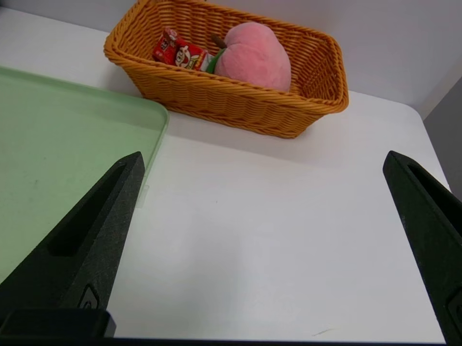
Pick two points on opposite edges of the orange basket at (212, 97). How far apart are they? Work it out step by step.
Actual size ≈ 28.9 cm
Opposite edges: (108, 37), (348, 96)
Apparent size = √((348 − 108)² + (96 − 37)²) = 247 px
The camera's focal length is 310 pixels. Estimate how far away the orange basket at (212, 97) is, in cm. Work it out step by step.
Depth = focal length × actual size / apparent size = 310 × 28.9 / 247 = 36.3 cm
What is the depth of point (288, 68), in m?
0.426
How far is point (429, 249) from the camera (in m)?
0.085
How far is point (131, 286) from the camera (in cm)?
27.5
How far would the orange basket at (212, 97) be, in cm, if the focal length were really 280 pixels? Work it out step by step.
Depth = focal length × actual size / apparent size = 280 × 28.9 / 247 = 32.8 cm
